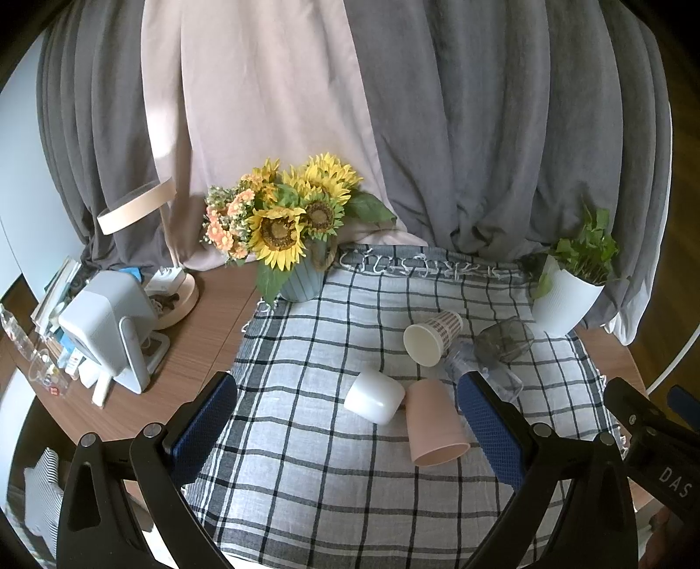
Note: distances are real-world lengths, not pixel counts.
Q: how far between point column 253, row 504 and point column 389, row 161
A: 65.2 cm
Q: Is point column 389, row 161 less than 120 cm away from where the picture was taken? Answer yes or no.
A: yes
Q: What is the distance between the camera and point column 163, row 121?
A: 39.4 cm
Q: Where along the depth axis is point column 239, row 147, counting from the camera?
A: 44.2 cm
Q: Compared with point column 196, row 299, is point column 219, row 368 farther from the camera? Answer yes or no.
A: no
